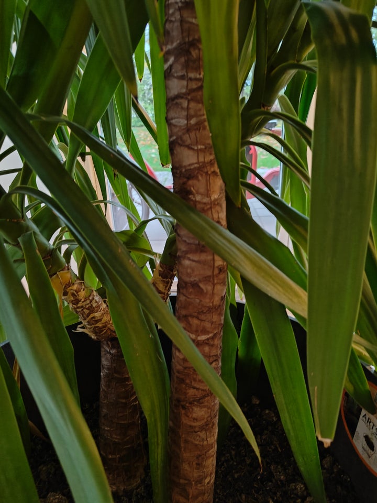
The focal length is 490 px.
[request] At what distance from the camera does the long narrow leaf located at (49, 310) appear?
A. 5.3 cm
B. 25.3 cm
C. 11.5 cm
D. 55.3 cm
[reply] D
